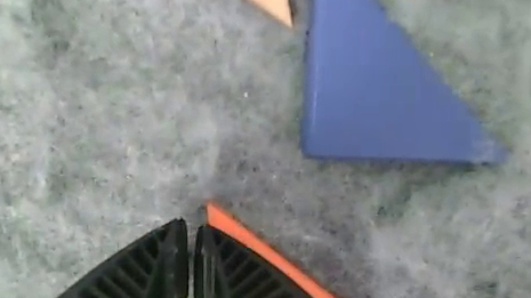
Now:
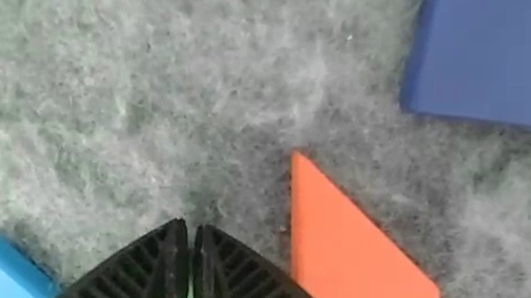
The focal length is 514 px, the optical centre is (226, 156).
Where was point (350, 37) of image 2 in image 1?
[245, 94]
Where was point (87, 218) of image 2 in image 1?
[19, 285]
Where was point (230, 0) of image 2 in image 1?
[130, 73]
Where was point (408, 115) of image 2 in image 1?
[312, 160]
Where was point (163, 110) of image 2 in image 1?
[83, 177]
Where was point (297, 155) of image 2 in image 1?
[212, 206]
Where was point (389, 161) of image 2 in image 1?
[301, 203]
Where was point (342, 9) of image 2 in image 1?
[235, 70]
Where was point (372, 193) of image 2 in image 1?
[287, 235]
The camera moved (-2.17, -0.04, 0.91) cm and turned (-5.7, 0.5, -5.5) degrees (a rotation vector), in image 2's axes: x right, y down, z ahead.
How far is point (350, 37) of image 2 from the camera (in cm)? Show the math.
In image 1: (245, 94)
Lens distortion: small
Corrected for the turn = (245, 94) rotated by (5.7, -0.5, 5.5) degrees = (249, 43)
Disparity in x = 249 − 350 = -101 px
Pixels from centre = 249 − 226 = 23 px
Depth = (focal length × move right − pixels from centre × move ahead) / disparity = (514 × (-2.17) − 23 × 0.91) / (-101) = (-1115.38 − 20.93) / (-101) = -1136.31 / (-101) = 11.3 cm
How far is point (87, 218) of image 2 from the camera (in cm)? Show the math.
In image 1: (19, 285)
Lens distortion: small
Corrected for the turn = (19, 285) rotated by (5.7, -0.5, 5.5) degrees = (9, 212)
Disparity in x = 9 − 87 = -78 px
Pixels from centre = 9 − 226 = -217 px
Depth = (focal length × move right − pixels from centre × move ahead) / disparity = (514 × (-2.17) − (-217) × 0.91) / (-78) = (-1115.38 − (-197.47)) / (-78) = -917.91 / (-78) = 11.8 cm
